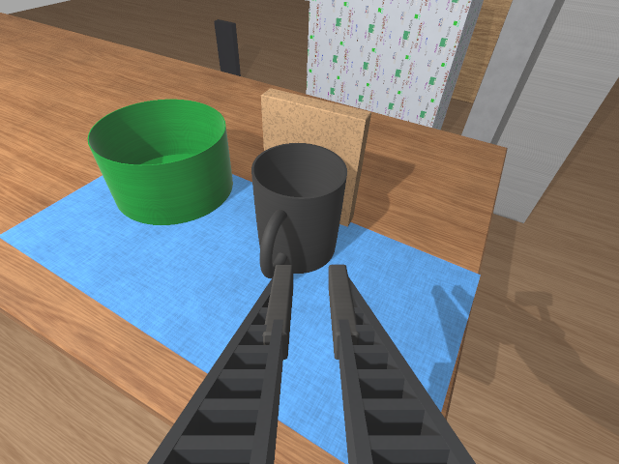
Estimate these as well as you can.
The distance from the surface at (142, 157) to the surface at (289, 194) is 212 mm.
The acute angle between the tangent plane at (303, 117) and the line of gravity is 0°.
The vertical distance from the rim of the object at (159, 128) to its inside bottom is 74 mm.
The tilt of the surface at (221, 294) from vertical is 90°.
